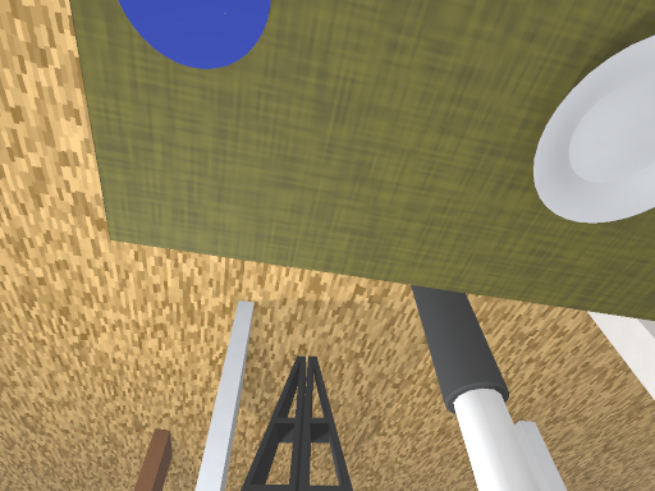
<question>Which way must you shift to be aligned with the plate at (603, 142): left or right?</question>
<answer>Right.</answer>
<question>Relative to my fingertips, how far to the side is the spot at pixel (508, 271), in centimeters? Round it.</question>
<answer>Right by 20 cm.</answer>
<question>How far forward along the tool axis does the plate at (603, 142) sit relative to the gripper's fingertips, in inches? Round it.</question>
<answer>9 in.</answer>
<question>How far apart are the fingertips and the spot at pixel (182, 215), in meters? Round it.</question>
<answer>0.26 m.</answer>
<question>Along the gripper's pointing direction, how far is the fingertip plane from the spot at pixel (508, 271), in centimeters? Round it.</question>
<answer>22 cm.</answer>
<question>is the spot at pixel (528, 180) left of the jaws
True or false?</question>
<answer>False.</answer>
